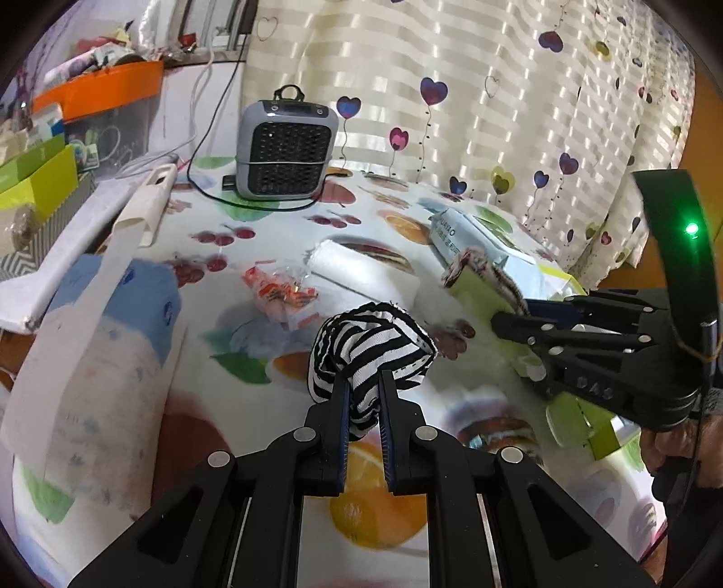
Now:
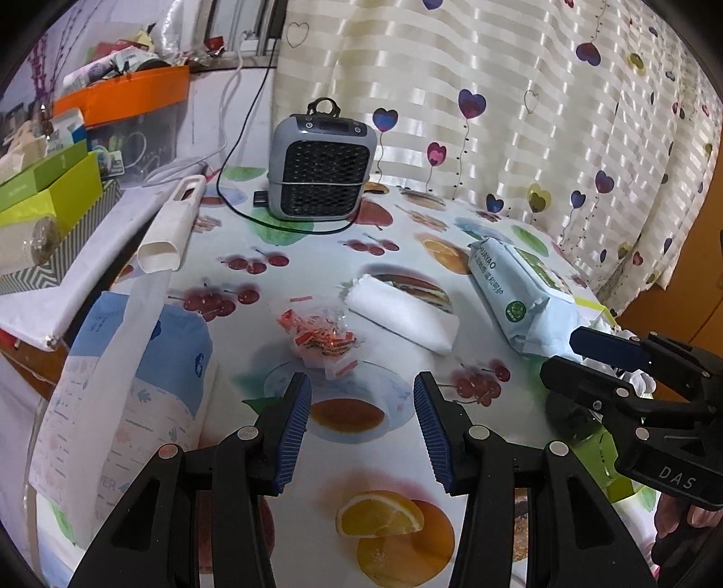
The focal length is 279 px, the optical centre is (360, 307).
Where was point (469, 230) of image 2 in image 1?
[431, 208]
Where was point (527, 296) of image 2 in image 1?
[486, 256]
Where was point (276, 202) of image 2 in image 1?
[243, 182]
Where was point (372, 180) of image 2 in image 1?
[336, 165]
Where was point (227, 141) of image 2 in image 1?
[197, 132]
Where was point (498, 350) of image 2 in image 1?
[461, 309]
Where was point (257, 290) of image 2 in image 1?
[225, 259]
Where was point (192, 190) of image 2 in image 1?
[164, 178]
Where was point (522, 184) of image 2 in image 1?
[484, 166]
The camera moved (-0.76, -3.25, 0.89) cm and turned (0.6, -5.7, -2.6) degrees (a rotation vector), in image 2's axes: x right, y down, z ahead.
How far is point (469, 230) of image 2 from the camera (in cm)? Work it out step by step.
Same point in image 1: (431, 208)
Lens distortion: too large to triangulate
Estimated depth ≈ 43.9 cm
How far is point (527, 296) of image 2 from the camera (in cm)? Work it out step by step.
Same point in image 1: (486, 256)
Lens distortion: too large to triangulate
Estimated depth ≈ 24.6 cm
